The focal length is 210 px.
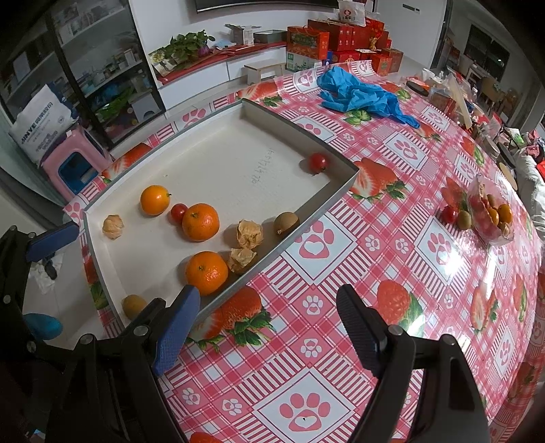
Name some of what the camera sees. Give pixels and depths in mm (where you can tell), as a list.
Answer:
- cherry tomato [449,215]
- shallow white tray [341,191]: 206 mm

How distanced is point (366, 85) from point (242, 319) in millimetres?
480

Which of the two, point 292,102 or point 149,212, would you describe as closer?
point 149,212

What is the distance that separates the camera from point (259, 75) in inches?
49.74

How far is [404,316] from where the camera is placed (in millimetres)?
170

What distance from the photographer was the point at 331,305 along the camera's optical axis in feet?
0.598

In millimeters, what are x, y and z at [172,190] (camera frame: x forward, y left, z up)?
(243, 119, 54)

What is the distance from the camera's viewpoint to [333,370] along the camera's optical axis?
15.5 cm

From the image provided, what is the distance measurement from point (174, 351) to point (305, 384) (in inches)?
5.45

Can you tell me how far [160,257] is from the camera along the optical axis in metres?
0.205

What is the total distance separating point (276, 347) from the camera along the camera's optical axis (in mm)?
169

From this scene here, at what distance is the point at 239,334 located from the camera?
17.5cm

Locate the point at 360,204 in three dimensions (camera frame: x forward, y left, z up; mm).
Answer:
(229, -111, 33)

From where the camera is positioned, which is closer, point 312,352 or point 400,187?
point 312,352

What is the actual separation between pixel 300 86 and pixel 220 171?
26.2 centimetres

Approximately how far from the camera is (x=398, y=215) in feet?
0.725

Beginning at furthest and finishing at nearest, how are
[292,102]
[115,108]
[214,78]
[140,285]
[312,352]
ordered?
1. [214,78]
2. [115,108]
3. [292,102]
4. [140,285]
5. [312,352]

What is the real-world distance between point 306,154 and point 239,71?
1594 millimetres
